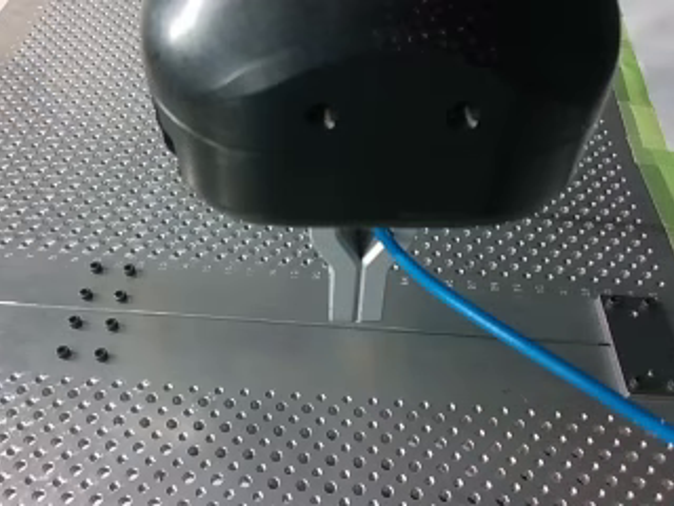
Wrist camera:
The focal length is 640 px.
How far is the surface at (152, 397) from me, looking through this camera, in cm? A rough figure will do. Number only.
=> 49
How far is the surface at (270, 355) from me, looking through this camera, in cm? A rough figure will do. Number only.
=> 52
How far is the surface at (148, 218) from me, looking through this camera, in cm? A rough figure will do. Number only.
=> 61
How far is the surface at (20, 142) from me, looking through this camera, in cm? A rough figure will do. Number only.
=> 68
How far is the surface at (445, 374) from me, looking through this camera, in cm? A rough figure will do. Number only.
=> 52
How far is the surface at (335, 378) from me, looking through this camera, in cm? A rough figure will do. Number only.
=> 51
